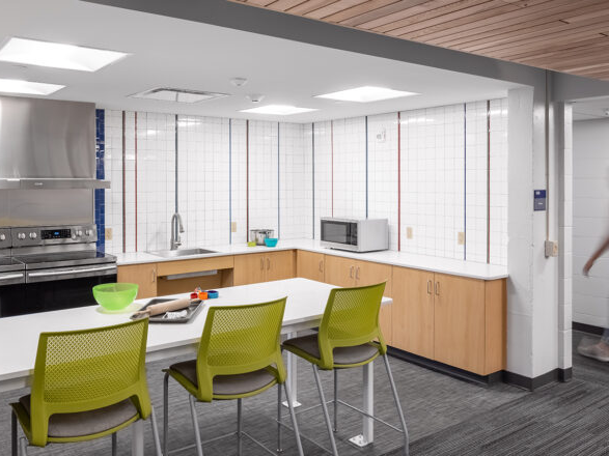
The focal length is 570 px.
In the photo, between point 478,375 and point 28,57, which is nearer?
point 28,57

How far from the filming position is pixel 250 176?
21.1ft

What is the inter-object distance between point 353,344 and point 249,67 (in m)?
1.79

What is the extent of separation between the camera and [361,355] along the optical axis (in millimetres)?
3124

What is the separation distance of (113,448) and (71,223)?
9.69 feet

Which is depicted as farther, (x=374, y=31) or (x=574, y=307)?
(x=574, y=307)

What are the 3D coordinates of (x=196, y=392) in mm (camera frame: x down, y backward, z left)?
(756, -2581, 497)

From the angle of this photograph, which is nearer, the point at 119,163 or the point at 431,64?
the point at 431,64

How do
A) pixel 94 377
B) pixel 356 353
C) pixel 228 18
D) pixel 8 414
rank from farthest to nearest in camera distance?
pixel 8 414
pixel 356 353
pixel 228 18
pixel 94 377

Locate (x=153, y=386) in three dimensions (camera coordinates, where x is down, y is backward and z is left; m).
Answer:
(1.22, -4.31, 1.17)

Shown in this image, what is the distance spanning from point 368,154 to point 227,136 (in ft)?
5.08

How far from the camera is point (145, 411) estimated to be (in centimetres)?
235

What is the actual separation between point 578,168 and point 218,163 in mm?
3754

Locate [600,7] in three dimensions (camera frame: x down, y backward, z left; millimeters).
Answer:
(-861, -2268, -1153)

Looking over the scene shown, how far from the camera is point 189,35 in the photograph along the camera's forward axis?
273 centimetres

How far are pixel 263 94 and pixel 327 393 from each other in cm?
239

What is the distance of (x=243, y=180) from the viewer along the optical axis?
6.37m

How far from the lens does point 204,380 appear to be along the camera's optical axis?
2.53 metres

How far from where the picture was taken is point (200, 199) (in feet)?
19.8

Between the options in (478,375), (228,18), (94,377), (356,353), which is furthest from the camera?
(478,375)

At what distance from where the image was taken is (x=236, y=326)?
2574mm

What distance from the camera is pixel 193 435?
11.5 ft

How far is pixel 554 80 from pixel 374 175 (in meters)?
2.03
